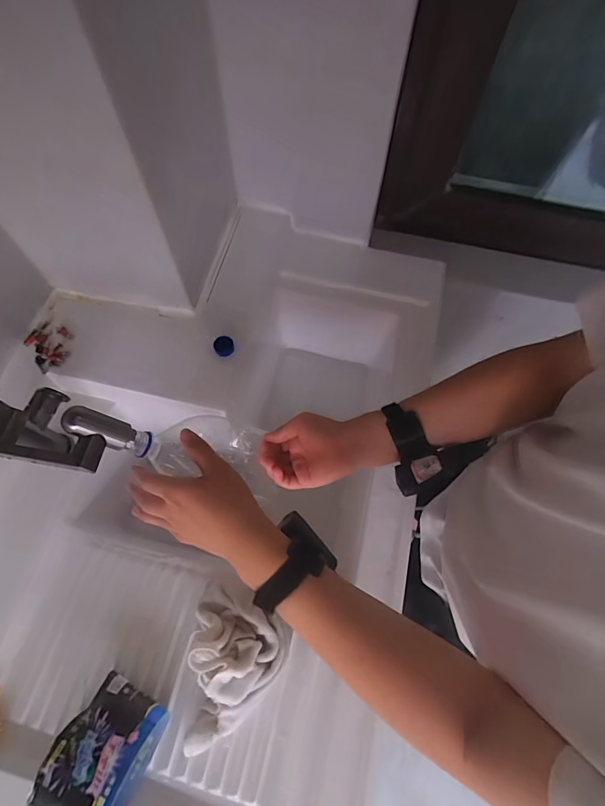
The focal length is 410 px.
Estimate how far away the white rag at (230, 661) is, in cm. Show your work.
Opposite edges: (230, 589), (189, 757)
Physical span ≈ 19.9 cm
Span in pixels = √((230 − 189)² + (757 − 589)²) = 173 px
Depth = focal length × physical span ÷ span in pixels = 410 × 19.9 ÷ 173 = 47.2 cm
